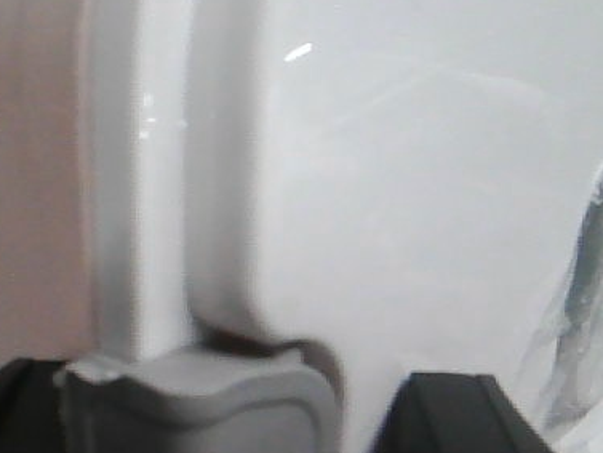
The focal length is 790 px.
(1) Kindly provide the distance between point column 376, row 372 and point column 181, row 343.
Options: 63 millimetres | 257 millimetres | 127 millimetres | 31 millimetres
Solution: 31 millimetres
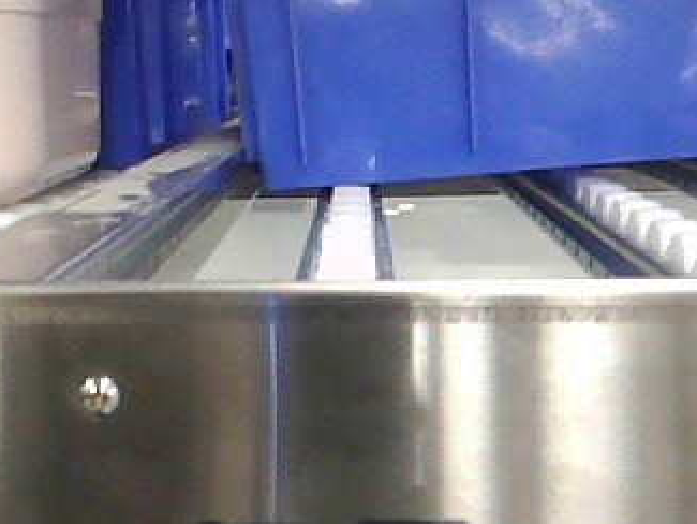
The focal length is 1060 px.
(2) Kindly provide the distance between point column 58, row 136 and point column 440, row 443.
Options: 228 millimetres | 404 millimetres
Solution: 404 millimetres
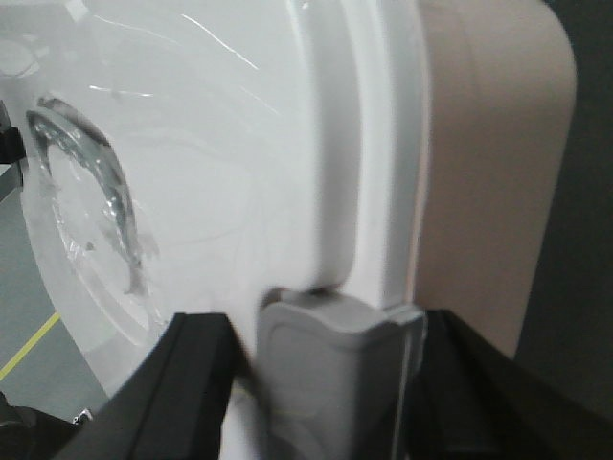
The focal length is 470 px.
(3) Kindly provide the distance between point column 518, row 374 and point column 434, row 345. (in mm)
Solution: 15 millimetres
